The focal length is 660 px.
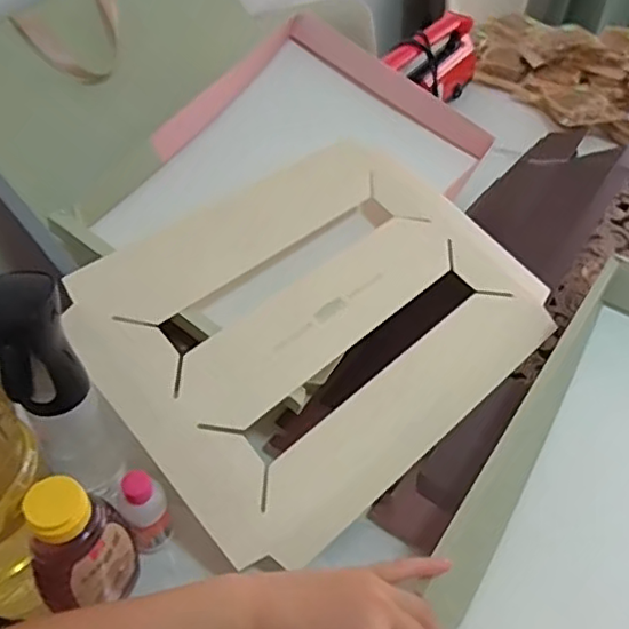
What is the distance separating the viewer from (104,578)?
0.48 meters

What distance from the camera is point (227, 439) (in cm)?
55.3

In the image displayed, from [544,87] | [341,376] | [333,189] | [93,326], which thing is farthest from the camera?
[544,87]

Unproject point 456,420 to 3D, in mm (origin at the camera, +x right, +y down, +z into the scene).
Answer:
(131, 99, 616)

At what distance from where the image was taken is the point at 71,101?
0.78 meters

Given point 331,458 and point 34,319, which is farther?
point 331,458

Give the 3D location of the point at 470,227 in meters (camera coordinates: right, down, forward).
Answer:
(0.170, -0.095, 0.737)

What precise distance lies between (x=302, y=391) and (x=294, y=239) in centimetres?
16.8

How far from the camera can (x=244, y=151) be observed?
720 millimetres

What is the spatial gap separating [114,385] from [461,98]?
78.0cm

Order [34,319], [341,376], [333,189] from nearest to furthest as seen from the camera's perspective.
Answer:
[34,319] → [341,376] → [333,189]

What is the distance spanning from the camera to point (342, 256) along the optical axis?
66.2 cm

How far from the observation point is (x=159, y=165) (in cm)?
70.8

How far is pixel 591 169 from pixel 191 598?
2.421ft

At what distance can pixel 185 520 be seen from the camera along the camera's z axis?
1.967ft

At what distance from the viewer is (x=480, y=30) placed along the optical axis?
1.16m

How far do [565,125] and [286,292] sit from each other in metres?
0.59

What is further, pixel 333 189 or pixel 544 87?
pixel 544 87

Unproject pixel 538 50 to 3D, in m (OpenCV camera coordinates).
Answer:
(0.358, -0.422, 1.093)

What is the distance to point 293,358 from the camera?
59.8 centimetres

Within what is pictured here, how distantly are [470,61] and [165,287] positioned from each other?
0.71 m

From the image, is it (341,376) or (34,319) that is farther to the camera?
(341,376)

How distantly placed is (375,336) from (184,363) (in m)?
0.18
